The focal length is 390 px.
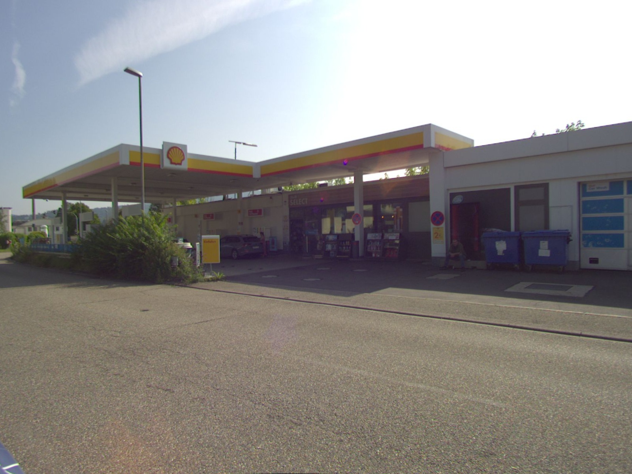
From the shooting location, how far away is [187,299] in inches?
405

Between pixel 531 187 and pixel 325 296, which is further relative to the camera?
pixel 531 187

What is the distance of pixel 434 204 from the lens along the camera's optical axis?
18.5m

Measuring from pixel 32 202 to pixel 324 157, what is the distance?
81.0 feet

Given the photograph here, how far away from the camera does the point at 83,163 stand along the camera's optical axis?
19.3 meters

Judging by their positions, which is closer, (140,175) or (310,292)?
(310,292)

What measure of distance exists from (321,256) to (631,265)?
542 inches

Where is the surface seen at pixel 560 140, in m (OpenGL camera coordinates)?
(7.79, 3.00, -13.11)

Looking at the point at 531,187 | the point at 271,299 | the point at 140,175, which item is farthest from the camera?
the point at 140,175

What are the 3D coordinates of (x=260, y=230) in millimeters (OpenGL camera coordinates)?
(-3795, 463, -26774)

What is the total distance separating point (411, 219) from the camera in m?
19.4

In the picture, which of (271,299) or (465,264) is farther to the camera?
(465,264)

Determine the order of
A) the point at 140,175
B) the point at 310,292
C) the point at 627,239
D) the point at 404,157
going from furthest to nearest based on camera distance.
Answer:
the point at 140,175, the point at 404,157, the point at 627,239, the point at 310,292

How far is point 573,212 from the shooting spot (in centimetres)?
1322

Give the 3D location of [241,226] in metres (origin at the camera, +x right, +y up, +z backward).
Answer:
(-5.17, 0.70, -27.03)

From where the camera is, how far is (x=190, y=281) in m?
13.2

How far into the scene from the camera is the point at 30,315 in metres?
8.05

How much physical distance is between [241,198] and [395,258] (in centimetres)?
1241

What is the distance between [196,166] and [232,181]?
4.33 m

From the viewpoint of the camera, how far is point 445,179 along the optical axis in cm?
1574

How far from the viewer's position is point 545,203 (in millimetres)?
13712

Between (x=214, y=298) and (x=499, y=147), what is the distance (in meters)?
11.0

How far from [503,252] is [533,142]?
368 cm
